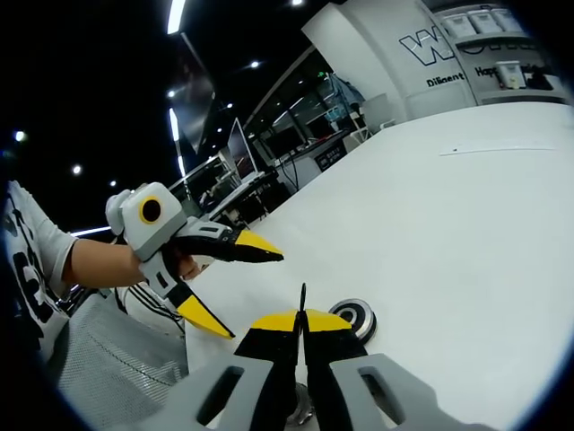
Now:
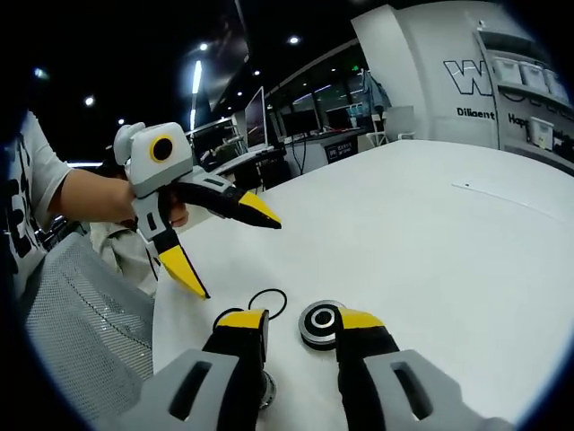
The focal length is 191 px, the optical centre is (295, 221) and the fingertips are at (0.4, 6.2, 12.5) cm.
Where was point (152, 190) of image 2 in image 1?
[154, 251]
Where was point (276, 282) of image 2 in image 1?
[292, 302]
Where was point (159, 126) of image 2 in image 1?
[142, 189]
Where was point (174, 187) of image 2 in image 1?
[175, 242]
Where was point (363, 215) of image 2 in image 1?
[362, 213]
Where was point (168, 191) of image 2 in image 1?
[171, 247]
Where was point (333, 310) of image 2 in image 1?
[354, 308]
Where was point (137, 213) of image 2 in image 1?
[146, 275]
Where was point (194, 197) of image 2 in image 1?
[195, 248]
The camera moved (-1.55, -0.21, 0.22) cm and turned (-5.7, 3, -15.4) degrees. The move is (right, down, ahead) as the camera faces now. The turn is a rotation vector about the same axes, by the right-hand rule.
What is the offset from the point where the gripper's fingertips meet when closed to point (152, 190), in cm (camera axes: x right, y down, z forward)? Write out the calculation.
Match in image 1: (154, 251)
Lens distortion: too large to triangulate
Depth by eye ~ 15.4 cm
Right of the camera ~ -14.8 cm
Down from the camera ~ -3.2 cm
From the fingertips = (right, down, depth) - fingertips = (-14.8, -3.2, 15.4) - (0.4, 6.2, 12.5) = (-15.2, -9.4, 2.9) cm
Would closing now pinch that exact spot? no
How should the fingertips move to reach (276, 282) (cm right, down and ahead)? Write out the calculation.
Match in image 1: (292, 302)
Lens distortion: too large to triangulate
Depth by eye ~ 21.4 cm
Right of the camera ~ -2.2 cm
Down from the camera ~ 7.1 cm
From the fingertips = (right, down, depth) - fingertips = (-2.2, 7.1, 21.4) - (0.4, 6.2, 12.5) = (-2.6, 0.9, 8.9) cm
Would closing now pinch that exact spot? no
